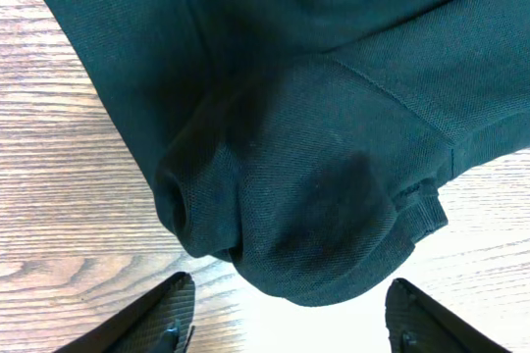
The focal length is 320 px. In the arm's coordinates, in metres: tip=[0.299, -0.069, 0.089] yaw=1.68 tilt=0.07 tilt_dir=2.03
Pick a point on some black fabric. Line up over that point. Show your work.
Black fabric: pixel (238, 73)
Going straight down, the gripper lands at: (283, 211)
Gap right in the image ≈ -0.021 m
Gap up in the image ≈ 0.052 m
Image right, in the arm's axes = (cos(yaw), sin(yaw)) = (cos(1.68), sin(1.68)) = (-0.109, 0.994)
Image up, in the arm's axes = (-sin(yaw), cos(yaw)) = (-0.994, -0.109)
Move = gap right × image right + gap up × image up = -0.021 × (-0.109, 0.994) + 0.052 × (-0.994, -0.109) = (-0.049, -0.027) m
New position = tip + move = (0.299, -0.069) + (-0.049, -0.027) = (0.250, -0.096) m
Length of the move = √((-0.049)² + (-0.027)²) = 0.056 m
Lined up before the move (within 0.02 m)? 0.056 ≥ 0.02, so no
